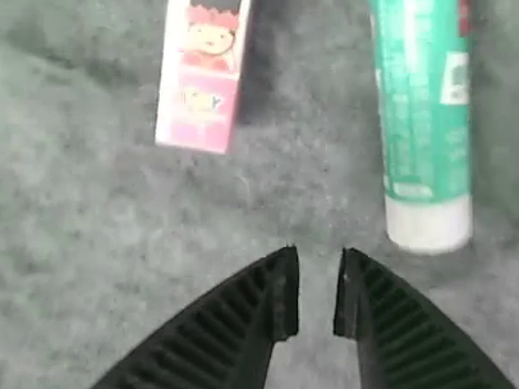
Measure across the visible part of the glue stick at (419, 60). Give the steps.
True size ≈ 1.9 cm
Opposite edges: (374, 61), (466, 59)
Size in the image = sqrt((466 - 374)^2 + (61 - 59)^2) = 92 px
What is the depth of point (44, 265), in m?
0.152
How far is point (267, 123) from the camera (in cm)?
13.8
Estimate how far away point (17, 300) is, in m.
0.156
